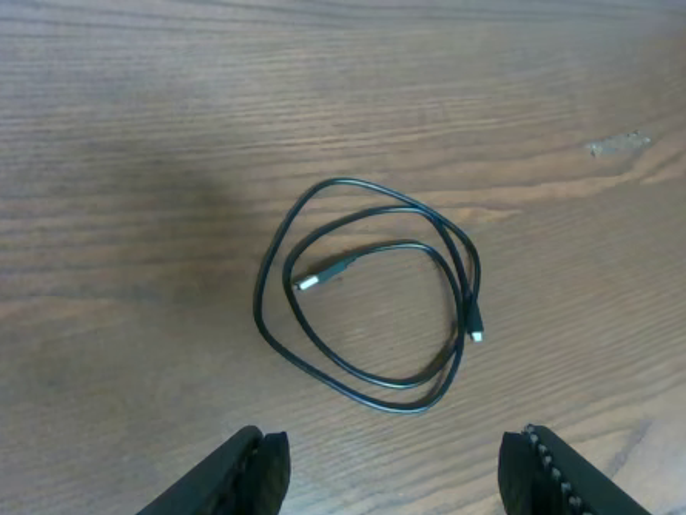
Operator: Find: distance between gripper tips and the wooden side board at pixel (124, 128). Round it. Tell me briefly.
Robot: 31 centimeters.
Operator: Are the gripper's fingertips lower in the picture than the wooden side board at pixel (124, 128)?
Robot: Yes.
